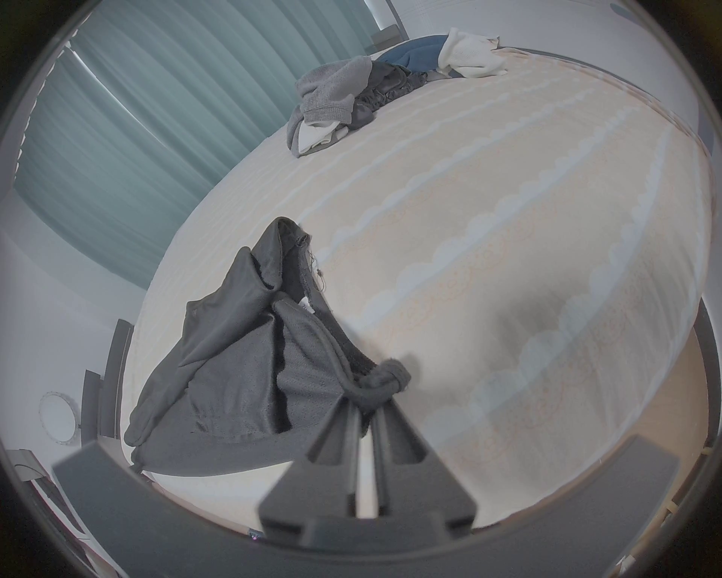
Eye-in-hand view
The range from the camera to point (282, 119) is 102 cm.
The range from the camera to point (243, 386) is 12 cm.
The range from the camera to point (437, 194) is 14 cm.
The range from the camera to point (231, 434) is 11 cm.
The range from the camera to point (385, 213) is 16 cm.
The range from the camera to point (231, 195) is 51 cm.
